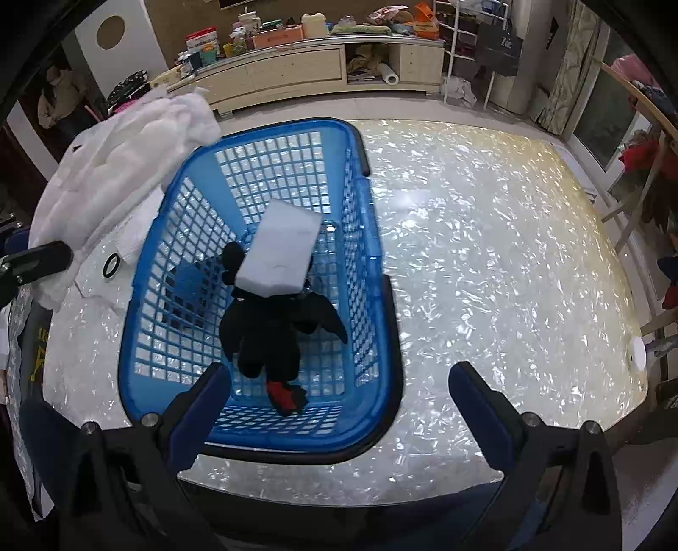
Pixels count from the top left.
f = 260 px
Prompt: Which word should go in the gap of 'in real life, the white block at (x=280, y=250) is ___ than the basket at (x=373, y=271)', smaller or bigger?
Response: smaller

Prompt: If only a small patch of counter is free, is the white block at (x=280, y=250) the better one to put there rather than the basket at (x=373, y=271)?
Response: yes

Prompt: If the photo were flipped upside down, which of the black plush or the white block at (x=280, y=250) would end up nearer the top edge?
Response: the black plush

